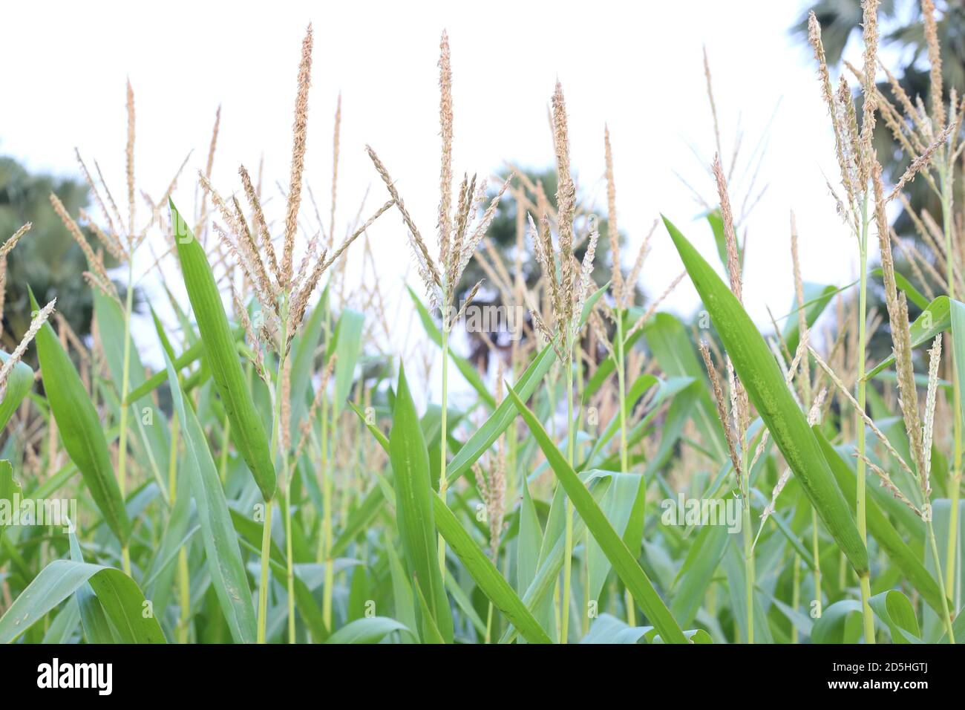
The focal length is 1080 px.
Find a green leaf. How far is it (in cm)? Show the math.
Pixel: (774, 400)
Endpoints: (664, 217), (867, 571)
Size in the image = √((867 − 664)² + (571 − 217)²) = 408 px
True size ≈ 37.6 cm
Distance = focal length × true size / size in the image = 1080 × 37.6 / 408 = 99.5 cm
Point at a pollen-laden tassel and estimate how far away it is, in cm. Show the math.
Pixel: (296, 158)
Endpoints: (285, 288), (309, 25)
Size in the image = √((309 − 285)² + (288 − 25)²) = 264 px
True size ≈ 25.5 cm
Distance = focal length × true size / size in the image = 1080 × 25.5 / 264 = 104.3 cm
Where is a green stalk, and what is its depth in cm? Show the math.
Pixel: (862, 407)
Endpoints: (862, 202), (867, 642)
Size in the image = √((867 − 862)² + (642 − 202)²) = 440 px
True size ≈ 42.6 cm
Distance = focal length × true size / size in the image = 1080 × 42.6 / 440 = 104.6 cm
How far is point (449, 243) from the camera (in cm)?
107.2
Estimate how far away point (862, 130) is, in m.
1.027
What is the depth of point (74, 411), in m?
1.324
